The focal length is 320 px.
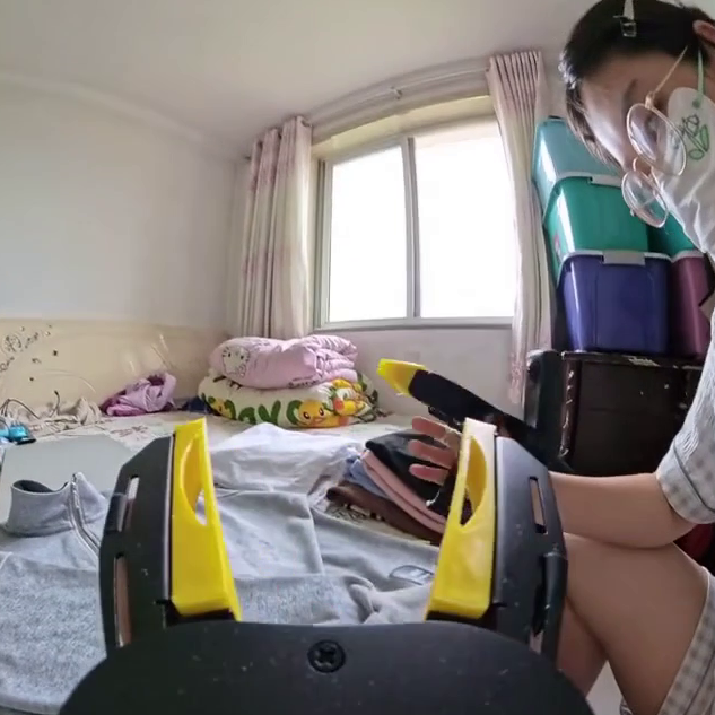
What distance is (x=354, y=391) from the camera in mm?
1862

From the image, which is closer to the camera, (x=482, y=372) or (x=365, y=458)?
(x=365, y=458)

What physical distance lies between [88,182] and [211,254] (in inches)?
52.81

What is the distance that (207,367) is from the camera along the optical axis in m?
2.650

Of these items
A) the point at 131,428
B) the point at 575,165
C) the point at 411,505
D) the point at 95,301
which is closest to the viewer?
the point at 411,505

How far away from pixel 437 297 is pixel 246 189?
7.075ft

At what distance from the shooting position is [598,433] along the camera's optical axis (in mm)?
983

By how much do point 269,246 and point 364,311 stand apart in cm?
98.4

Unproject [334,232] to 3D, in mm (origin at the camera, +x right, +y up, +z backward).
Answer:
(-188, 1122, -2742)

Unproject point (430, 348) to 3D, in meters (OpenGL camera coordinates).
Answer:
(0.480, 0.065, -2.060)

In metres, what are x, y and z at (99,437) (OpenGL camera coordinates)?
(-1.205, -0.333, -1.144)

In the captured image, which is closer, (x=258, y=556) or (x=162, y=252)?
(x=258, y=556)

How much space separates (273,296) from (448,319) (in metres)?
1.393

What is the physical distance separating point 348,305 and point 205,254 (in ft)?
4.811

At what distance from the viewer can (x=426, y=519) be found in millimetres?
515

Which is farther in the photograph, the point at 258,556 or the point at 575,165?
the point at 575,165

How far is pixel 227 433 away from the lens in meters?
1.410

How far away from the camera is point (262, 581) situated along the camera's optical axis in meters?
0.302

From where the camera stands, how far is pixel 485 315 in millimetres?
2089

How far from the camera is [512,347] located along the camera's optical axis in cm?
173.6

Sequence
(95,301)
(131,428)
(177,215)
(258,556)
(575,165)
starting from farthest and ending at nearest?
(177,215) → (95,301) → (131,428) → (575,165) → (258,556)

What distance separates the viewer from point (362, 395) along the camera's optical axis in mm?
1969

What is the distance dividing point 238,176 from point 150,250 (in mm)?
1310
